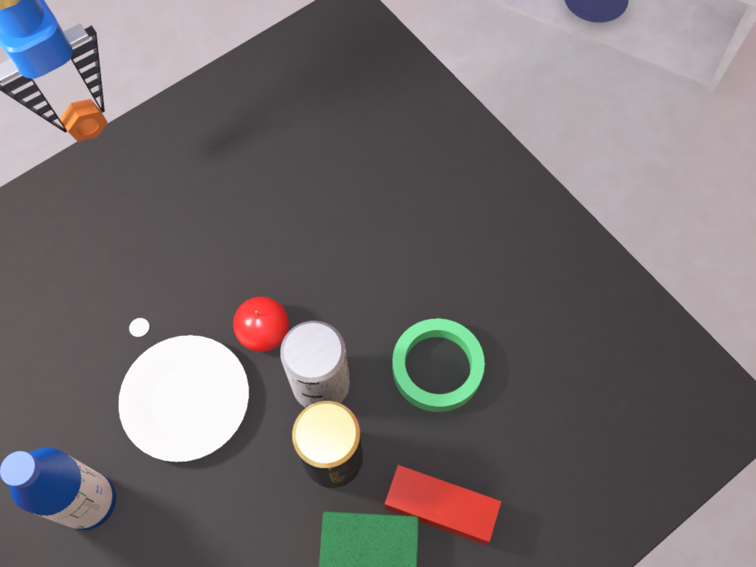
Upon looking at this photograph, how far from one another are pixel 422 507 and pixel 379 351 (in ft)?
0.63

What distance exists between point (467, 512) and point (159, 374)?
0.38 meters

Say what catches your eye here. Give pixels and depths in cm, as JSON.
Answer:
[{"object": "plate", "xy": [183, 398], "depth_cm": 93.9}, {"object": "can", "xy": [315, 363], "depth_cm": 83.0}]

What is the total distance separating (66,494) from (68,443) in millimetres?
164

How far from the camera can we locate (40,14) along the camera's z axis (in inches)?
28.73

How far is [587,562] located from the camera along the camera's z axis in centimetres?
86.9

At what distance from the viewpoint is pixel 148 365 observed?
37.14 inches

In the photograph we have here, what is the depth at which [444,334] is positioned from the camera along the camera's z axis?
0.96m

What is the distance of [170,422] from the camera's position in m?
0.93

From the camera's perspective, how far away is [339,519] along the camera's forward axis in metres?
0.86

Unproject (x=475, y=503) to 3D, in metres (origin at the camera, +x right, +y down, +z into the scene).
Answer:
(0.101, 0.228, 0.858)

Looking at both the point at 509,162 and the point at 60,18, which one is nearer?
the point at 509,162

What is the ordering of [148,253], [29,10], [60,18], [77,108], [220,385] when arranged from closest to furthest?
1. [29,10]
2. [77,108]
3. [220,385]
4. [148,253]
5. [60,18]

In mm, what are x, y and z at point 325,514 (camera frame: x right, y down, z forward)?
(-54, 240, 858)

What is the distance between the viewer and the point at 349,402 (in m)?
0.94

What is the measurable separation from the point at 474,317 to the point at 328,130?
0.32 m

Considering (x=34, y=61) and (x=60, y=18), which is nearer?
(x=34, y=61)

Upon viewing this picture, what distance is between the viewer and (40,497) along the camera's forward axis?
75.3 cm
